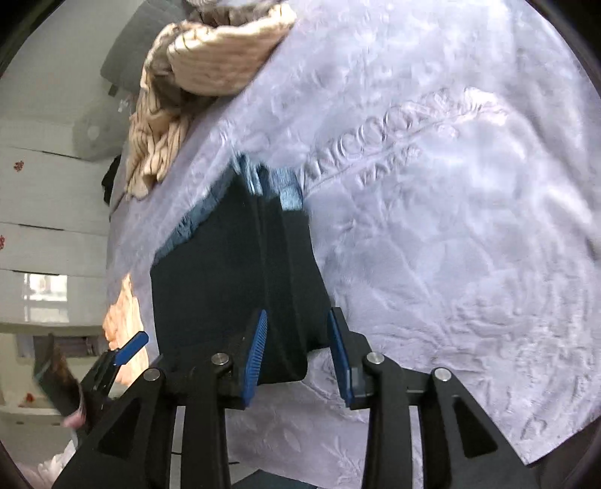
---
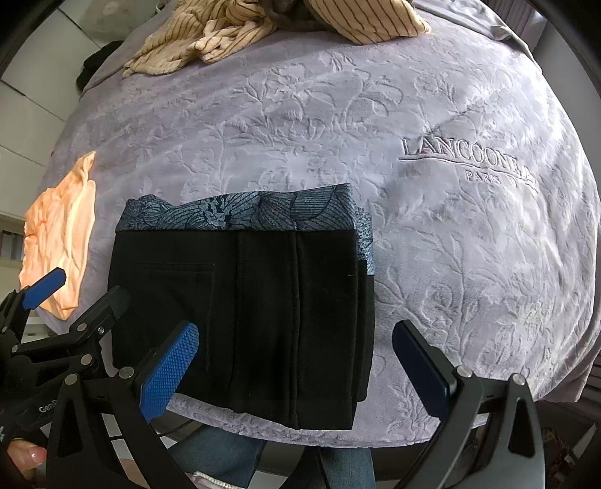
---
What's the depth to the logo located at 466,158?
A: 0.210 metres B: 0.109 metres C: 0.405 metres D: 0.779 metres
A
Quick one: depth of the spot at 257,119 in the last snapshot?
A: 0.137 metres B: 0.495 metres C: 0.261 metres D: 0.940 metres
C
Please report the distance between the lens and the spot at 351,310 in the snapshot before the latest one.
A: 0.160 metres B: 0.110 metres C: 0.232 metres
A
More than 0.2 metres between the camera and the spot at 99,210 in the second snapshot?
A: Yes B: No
A
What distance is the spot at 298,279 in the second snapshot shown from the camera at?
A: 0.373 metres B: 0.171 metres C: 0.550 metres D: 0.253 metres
B
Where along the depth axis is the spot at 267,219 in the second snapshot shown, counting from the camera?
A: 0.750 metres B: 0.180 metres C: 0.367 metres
B
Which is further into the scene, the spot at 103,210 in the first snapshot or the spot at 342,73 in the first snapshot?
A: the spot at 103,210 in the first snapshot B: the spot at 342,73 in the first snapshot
A
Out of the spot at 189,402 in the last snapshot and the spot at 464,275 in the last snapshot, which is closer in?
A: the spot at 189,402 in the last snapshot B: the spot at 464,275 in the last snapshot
B
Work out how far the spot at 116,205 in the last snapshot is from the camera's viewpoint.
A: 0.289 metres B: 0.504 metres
A
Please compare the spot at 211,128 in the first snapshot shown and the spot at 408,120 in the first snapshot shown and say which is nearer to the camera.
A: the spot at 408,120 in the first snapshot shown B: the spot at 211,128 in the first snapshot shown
A
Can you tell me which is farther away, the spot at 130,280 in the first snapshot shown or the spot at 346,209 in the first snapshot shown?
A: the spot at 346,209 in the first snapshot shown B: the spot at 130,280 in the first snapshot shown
B
